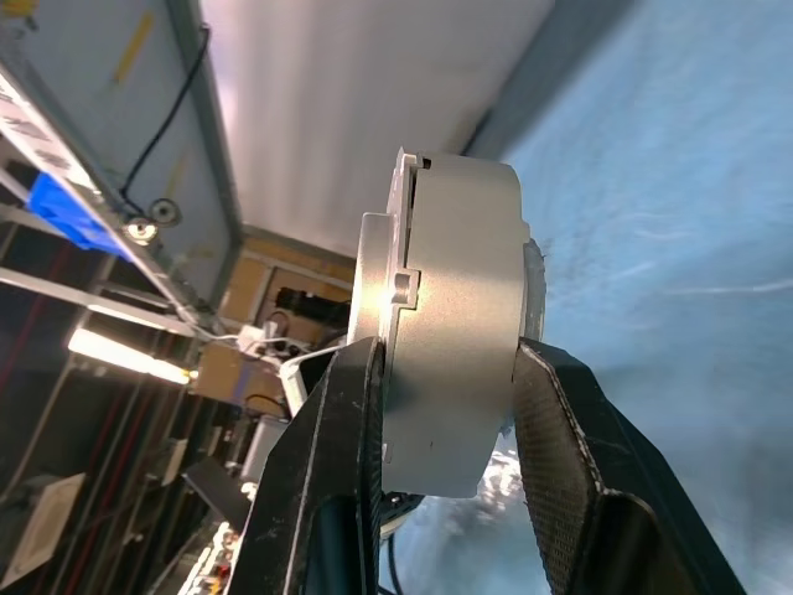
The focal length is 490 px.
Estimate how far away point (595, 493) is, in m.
0.062
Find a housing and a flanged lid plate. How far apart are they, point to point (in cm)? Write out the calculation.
Housing: at (460, 272), depth ≈ 9.7 cm
Flanged lid plate: at (378, 284), depth ≈ 10.3 cm
Offset across the image ≈ 1.6 cm
Depth offset = 10.3 - 9.7 = 0.6 cm
Distance = √(offset across the image² + depth offset²) = √(1.6² + 0.6²) = 1.7 cm
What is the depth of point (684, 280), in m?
0.200
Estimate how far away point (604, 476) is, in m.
0.062
